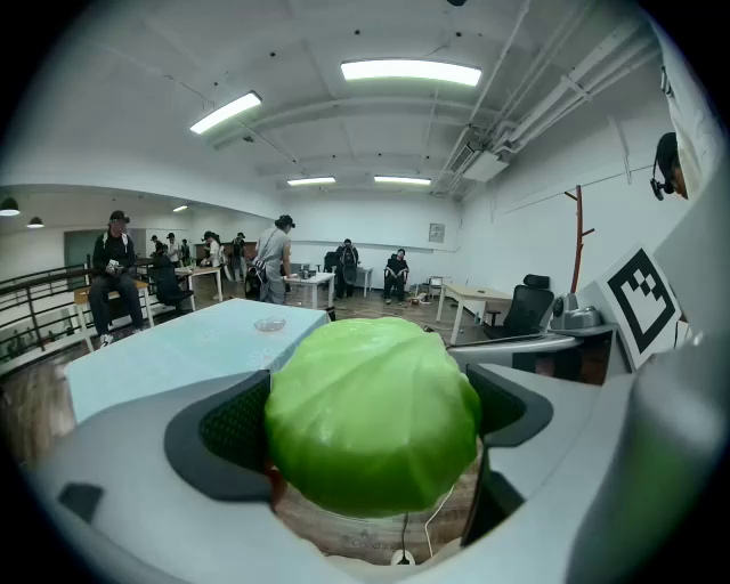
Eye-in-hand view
For this image, determine the depth of pixel (451, 149). Measure in feet.
Its depth is about 8.7 ft.
For this image, determine the depth of pixel (222, 349). Measure in feet.
Its depth is about 1.8 ft.
For this image, determine the depth of pixel (471, 225). Measure in feet.
Its depth is about 12.8 ft.
For this image, determine the depth of pixel (288, 167). Measure in feet.
Its depth is about 11.8 ft.
